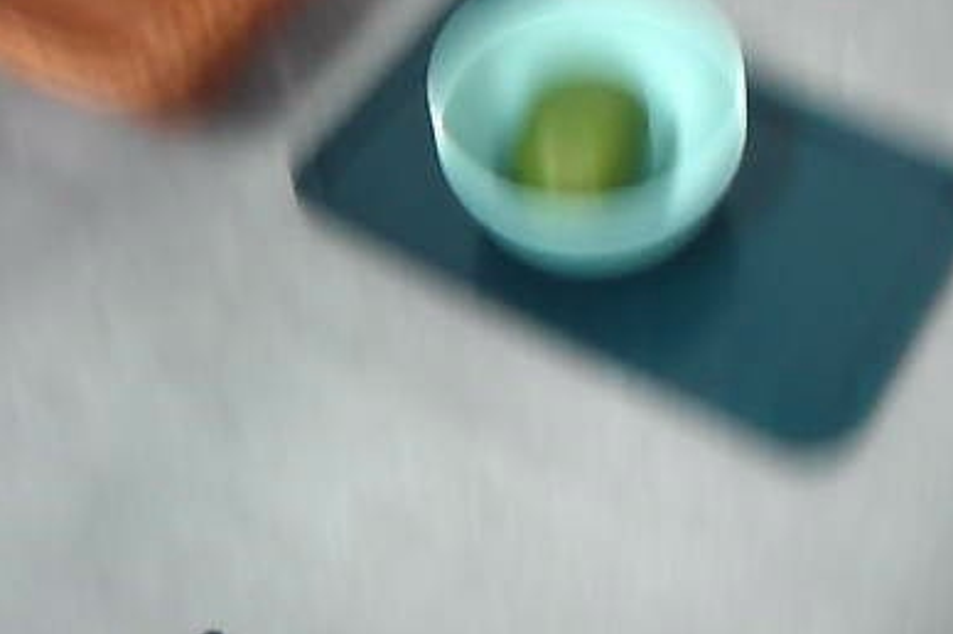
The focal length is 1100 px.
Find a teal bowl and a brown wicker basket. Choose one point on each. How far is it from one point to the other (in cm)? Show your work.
Teal bowl: at (541, 23), depth ~ 44.0 cm
Brown wicker basket: at (121, 15), depth ~ 50.9 cm
Difference across the image ~ 19.9 cm
Depth difference = 50.9 - 44.0 = 6.9 cm
Total distance = sqrt(difference across the image**2 + depth difference**2) = sqrt(19.9**2 + 6.9**2) = 21.1 cm
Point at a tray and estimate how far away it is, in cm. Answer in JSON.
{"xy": [787, 315], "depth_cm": 44.1}
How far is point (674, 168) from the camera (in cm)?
45.4
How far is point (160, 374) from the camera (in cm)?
43.8
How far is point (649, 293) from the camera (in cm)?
44.8
